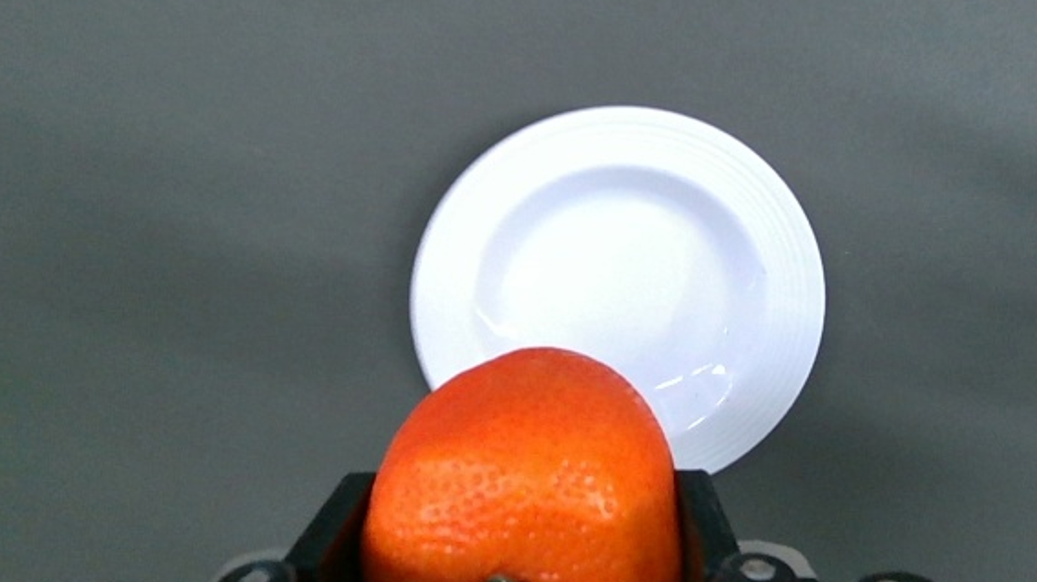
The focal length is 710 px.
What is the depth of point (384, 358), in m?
0.423
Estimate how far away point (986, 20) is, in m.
0.371
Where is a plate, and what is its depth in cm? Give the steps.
Position in the image: (623, 234)
Edge pixels: (434, 211), (820, 336)
Span in the image = √((820 - 434)² + (336 - 211)²) = 406 px
True span ≈ 21.5 cm
Depth = focal length · true span / span in the image = 710 · 21.5 / 406 = 37.6 cm
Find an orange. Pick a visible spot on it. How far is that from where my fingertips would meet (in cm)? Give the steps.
Where the fingertips would meet: pixel (528, 532), depth ≈ 16.4 cm
Orange: pixel (521, 544), depth ≈ 12.3 cm
Ahead = object depth - fingertip depth = 12.3 - 16.4 = -4.1 cm
Right of the fingertips ≈ 0.1 cm
Down from the fingertips ≈ -1.3 cm
Distance = √(ahead² + right² + down²) = √((-4.1)² + 0.1² + (-1.3)²) = 4.3 cm
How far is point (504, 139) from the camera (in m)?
0.389
